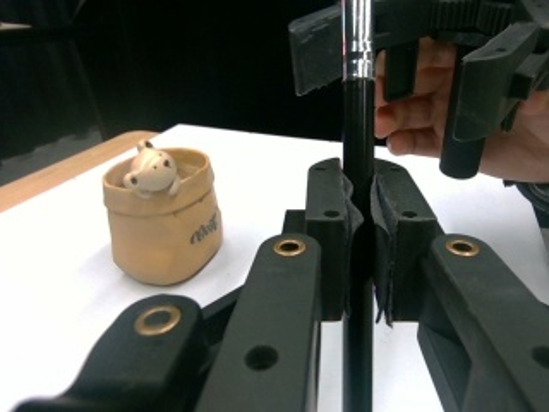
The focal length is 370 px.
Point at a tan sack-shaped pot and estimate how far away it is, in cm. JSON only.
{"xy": [167, 227], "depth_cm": 25.6}
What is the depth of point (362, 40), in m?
0.10
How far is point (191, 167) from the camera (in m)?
0.30
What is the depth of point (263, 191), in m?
0.41
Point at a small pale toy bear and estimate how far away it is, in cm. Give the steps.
Location: (151, 177)
Opposite edges: (133, 163), (179, 186)
Size in pixels = sqrt((179 - 133)^2 + (186 - 163)^2) = 51 px
True size ≈ 3.1 cm
Depth = focal length * true size / size in pixels = 370 * 3.1 / 51 = 22.5 cm
